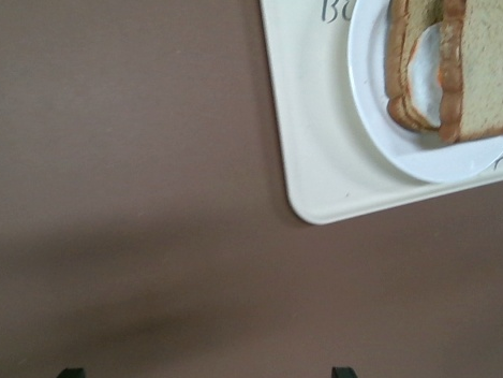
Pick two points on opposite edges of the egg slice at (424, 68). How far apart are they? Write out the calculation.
True size ~ 7.6 cm
Edges: (423, 33), (426, 120)
Apparent size = sqrt((426 - 423)**2 + (120 - 33)**2) = 87 px
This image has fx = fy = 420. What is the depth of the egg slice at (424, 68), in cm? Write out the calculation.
Distance from the camera = focal length * true size / apparent size = 420 * 7.6 / 87 = 36.7 cm
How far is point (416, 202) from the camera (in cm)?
43.0
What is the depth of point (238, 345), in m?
0.376
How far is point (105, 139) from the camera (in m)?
0.319
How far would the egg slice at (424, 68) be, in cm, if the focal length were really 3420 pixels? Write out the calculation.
Distance from the camera = focal length * true size / apparent size = 3420 * 7.6 / 87 = 298.8 cm
